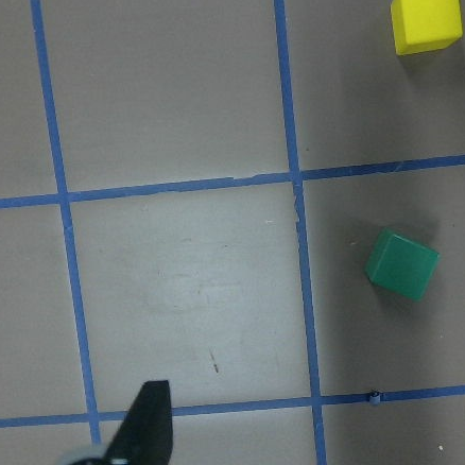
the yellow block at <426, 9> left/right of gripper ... Right
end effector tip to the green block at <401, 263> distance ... 12.1 inches
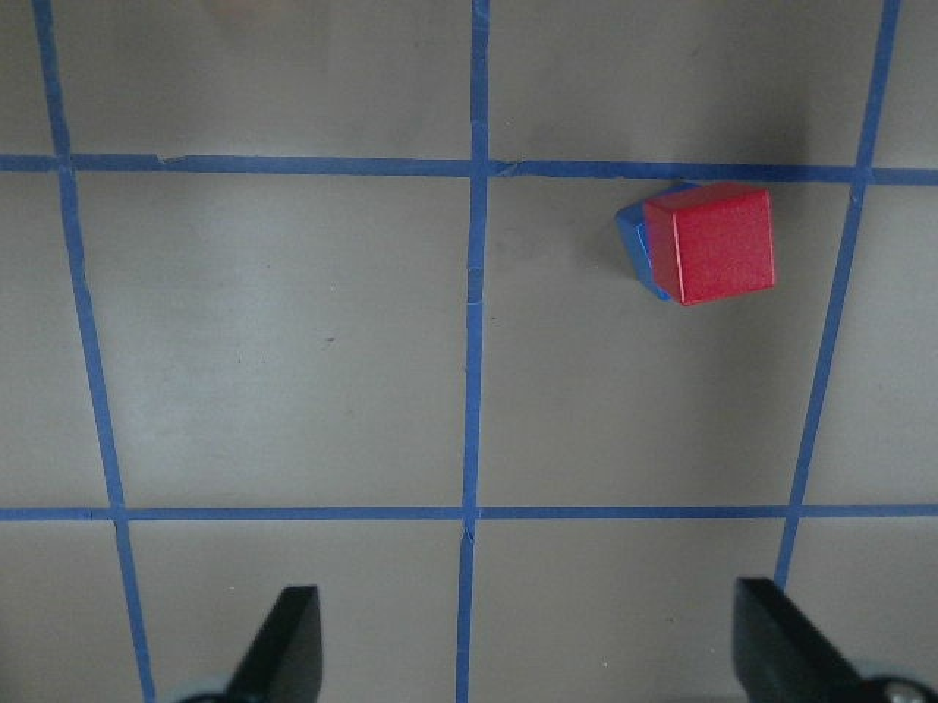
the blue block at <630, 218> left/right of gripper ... Right
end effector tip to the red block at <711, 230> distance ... 9.1 inches
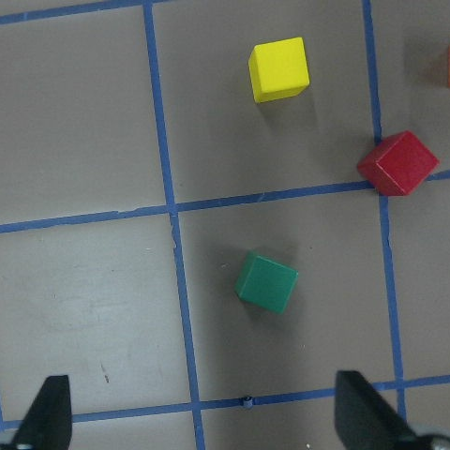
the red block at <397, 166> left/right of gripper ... Right
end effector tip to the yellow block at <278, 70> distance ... 14.6 inches
